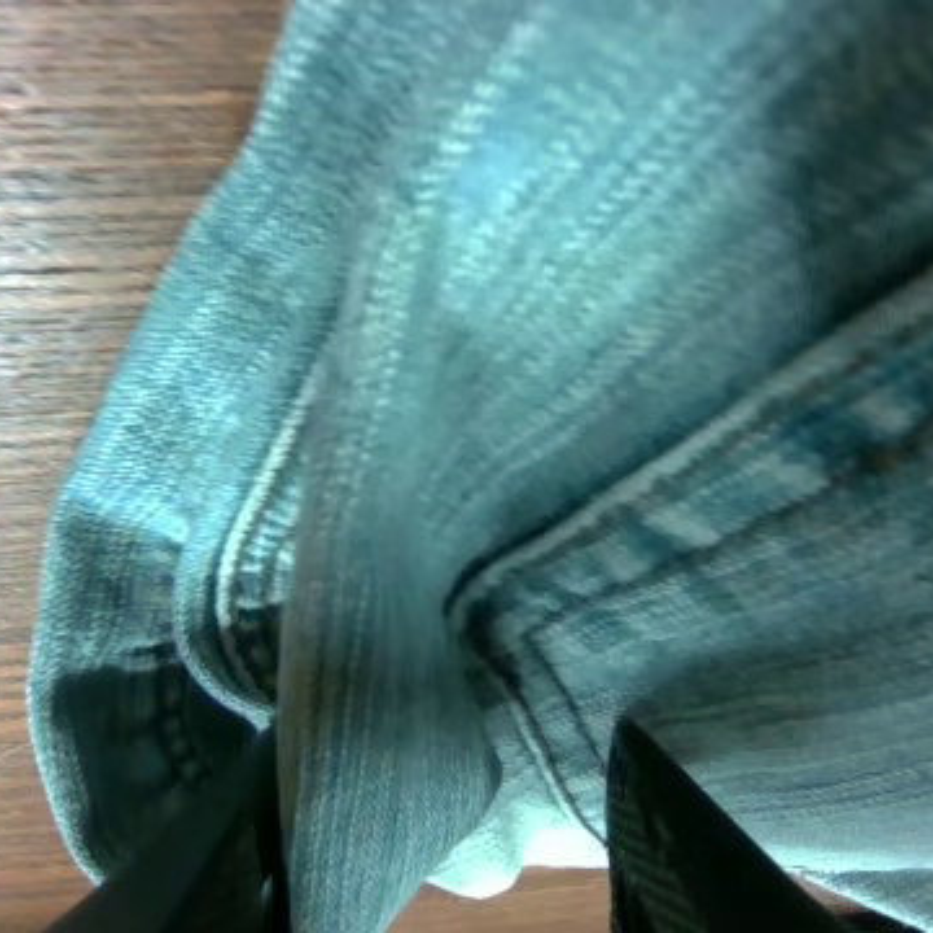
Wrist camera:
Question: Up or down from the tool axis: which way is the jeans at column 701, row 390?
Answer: Up.

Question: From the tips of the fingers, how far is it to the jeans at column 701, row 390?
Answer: 50 mm.

